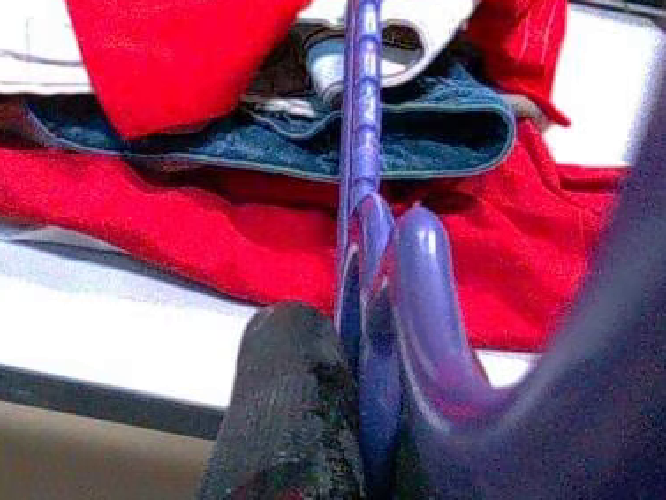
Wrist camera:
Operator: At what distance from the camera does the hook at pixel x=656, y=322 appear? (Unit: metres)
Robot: I'd say 0.043 metres.
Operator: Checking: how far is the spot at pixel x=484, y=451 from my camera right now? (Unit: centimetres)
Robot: Roughly 5.5 centimetres from the viewpoint.
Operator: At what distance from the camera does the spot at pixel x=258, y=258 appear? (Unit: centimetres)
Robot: It's about 24.5 centimetres away.
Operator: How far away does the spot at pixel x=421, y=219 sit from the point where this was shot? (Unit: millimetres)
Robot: I'd estimate 76 millimetres.
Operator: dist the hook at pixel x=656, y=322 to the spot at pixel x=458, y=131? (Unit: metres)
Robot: Best guess: 0.235 metres.
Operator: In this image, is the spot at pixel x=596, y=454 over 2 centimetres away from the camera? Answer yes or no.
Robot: Yes.
